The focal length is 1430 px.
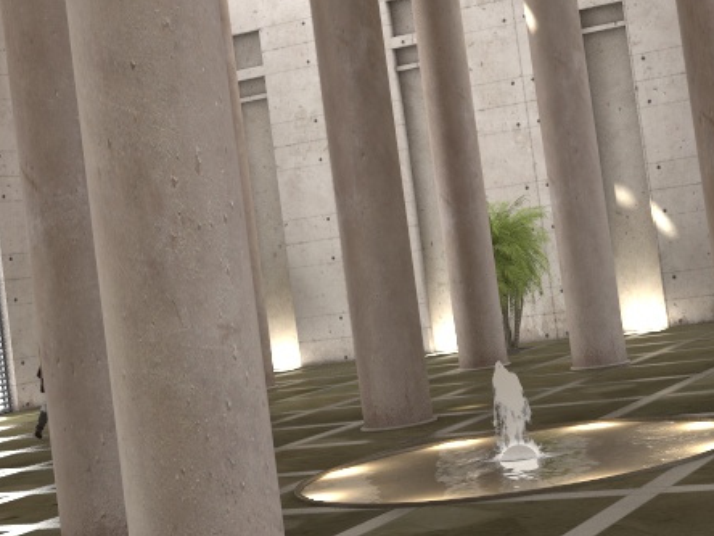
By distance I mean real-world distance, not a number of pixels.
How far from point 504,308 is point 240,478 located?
756 inches

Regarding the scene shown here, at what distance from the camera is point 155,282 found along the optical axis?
743 cm

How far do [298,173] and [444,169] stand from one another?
801 centimetres

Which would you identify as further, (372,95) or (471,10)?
(471,10)

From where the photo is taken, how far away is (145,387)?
7463 mm

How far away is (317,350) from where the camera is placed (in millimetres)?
30863

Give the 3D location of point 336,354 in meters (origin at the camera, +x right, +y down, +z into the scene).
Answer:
(-0.40, 1.83, 30.63)

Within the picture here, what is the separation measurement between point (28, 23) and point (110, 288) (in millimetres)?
4011

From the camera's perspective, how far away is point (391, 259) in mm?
16339

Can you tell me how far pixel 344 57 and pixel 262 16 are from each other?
15175mm

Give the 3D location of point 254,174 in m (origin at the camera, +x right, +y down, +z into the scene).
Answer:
(-2.22, -2.06, 31.67)

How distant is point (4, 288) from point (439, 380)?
11300mm

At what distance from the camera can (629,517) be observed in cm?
907

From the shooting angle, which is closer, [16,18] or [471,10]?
[16,18]

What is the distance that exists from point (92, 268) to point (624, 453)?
179 inches

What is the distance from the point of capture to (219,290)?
7.52 meters

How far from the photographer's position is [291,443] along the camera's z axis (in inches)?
643

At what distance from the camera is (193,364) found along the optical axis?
744cm

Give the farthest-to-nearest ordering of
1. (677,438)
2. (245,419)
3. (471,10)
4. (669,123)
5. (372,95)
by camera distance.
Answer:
(471,10), (669,123), (372,95), (677,438), (245,419)

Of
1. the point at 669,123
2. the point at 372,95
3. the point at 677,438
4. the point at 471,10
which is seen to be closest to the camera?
the point at 677,438

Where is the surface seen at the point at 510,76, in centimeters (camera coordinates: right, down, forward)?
(306, -382, 2819)

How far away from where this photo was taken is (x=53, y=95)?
1086cm

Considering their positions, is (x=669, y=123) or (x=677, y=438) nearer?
(x=677, y=438)
